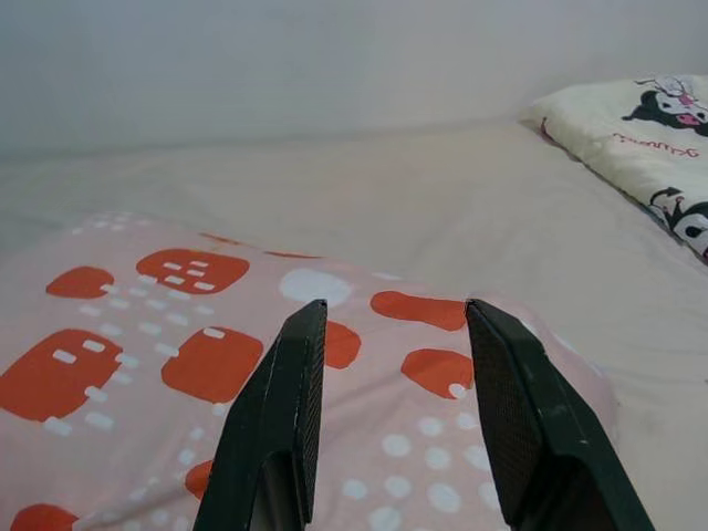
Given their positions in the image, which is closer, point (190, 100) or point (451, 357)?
point (451, 357)

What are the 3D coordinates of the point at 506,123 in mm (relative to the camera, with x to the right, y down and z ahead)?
(340, -311, 1006)

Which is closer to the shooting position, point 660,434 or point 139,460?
point 139,460

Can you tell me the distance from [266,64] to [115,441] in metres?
0.756

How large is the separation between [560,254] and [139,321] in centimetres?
57.2

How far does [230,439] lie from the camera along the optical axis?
6.9 centimetres

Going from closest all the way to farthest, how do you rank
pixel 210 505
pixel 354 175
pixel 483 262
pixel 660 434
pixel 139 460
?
pixel 210 505 < pixel 139 460 < pixel 660 434 < pixel 483 262 < pixel 354 175

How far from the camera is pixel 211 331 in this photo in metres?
0.307

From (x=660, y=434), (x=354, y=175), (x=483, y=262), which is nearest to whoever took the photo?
(x=660, y=434)

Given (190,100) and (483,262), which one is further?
(190,100)

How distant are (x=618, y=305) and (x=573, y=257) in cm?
10.5

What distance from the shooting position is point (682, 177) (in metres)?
0.733

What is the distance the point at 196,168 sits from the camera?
822mm

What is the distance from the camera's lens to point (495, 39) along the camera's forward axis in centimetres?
90.8

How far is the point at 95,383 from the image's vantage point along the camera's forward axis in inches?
10.98

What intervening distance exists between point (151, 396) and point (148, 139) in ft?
2.411

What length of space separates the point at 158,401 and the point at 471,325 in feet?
0.752

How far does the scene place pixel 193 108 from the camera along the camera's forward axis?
856 millimetres

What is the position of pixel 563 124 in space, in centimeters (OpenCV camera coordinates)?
(42.9, -28.2, 91.7)

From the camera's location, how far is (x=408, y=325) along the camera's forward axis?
1.039 feet

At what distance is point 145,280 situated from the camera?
1.148 ft

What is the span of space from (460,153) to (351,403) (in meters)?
0.725

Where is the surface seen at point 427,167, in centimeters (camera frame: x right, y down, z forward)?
(13.7, -17.7, 84.6)
